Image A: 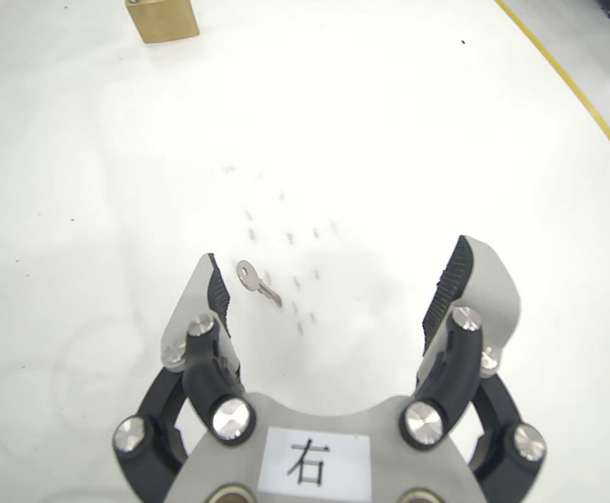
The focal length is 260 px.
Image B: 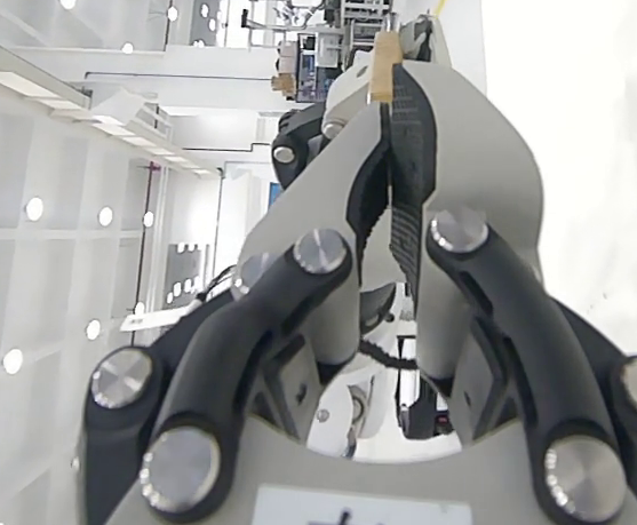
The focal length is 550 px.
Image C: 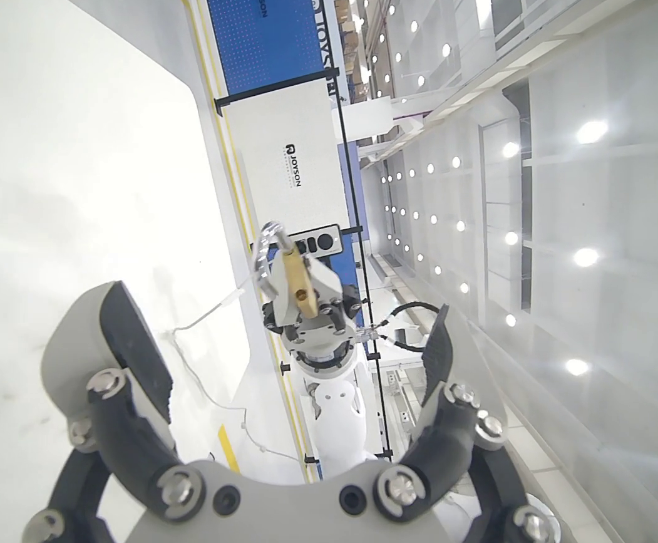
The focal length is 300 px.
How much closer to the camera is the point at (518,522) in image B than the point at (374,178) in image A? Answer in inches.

5 inches

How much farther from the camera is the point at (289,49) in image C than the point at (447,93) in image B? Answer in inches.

89 inches

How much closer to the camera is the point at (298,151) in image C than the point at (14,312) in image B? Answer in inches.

80 inches

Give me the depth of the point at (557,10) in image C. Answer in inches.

133 inches

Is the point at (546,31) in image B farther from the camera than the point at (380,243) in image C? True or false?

false

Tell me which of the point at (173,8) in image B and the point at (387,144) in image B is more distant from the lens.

the point at (173,8) in image B

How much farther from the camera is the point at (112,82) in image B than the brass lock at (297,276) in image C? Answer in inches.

167 inches

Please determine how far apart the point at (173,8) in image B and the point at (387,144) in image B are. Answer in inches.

252 inches

